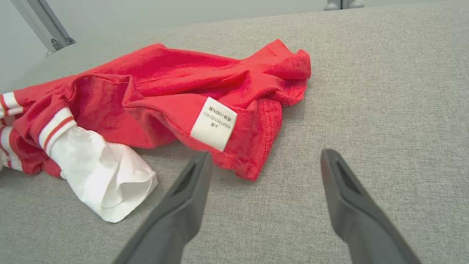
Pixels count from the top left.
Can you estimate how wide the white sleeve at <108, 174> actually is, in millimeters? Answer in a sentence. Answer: The white sleeve at <108, 174> measures 58 mm across.
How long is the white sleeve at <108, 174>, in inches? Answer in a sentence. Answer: The maximum extent of the white sleeve at <108, 174> is roughly 3.6 in.
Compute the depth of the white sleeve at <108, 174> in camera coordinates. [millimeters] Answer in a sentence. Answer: The depth of the white sleeve at <108, 174> is 237 mm.
